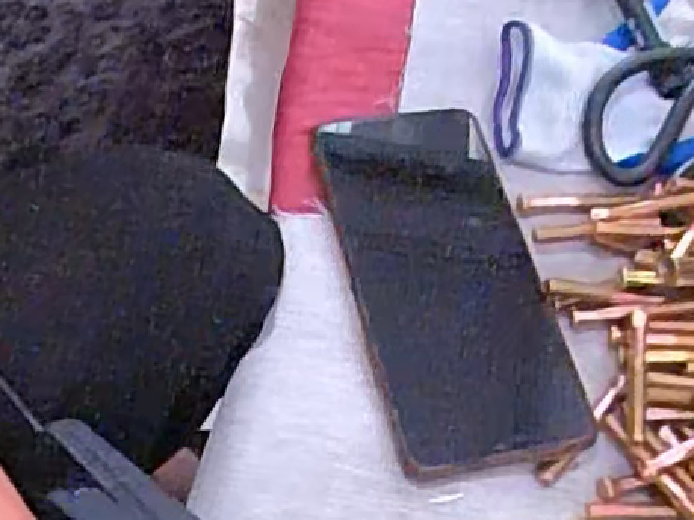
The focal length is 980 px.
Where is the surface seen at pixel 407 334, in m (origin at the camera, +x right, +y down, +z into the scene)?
(0.024, 0.030, 0.393)

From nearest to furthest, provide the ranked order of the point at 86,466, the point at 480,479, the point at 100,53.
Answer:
the point at 86,466 < the point at 480,479 < the point at 100,53

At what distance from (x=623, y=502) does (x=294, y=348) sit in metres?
0.140

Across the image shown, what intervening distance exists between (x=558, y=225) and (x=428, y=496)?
0.139 metres

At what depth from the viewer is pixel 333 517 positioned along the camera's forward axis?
0.356 metres

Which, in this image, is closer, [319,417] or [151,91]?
[319,417]

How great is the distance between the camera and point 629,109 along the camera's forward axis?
0.462m

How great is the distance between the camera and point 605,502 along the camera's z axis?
0.376m

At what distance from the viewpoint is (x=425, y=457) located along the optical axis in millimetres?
367

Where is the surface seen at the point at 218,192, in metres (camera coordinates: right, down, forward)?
(-0.088, -0.046, 0.672)

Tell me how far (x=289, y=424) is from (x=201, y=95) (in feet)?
1.069

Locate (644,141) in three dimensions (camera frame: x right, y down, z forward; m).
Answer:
(0.139, -0.055, 0.459)

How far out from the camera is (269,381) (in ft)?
1.248

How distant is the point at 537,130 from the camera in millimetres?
450

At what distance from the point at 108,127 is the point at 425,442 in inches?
13.64

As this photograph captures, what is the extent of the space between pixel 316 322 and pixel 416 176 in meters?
0.085

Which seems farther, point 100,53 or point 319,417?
point 100,53

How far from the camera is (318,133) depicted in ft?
1.438

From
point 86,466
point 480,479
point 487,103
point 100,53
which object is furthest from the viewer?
point 100,53

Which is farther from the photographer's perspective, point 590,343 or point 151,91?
point 151,91

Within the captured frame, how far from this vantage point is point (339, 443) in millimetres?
368

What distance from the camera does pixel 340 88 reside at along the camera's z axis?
459 millimetres

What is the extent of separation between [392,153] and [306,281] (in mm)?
76
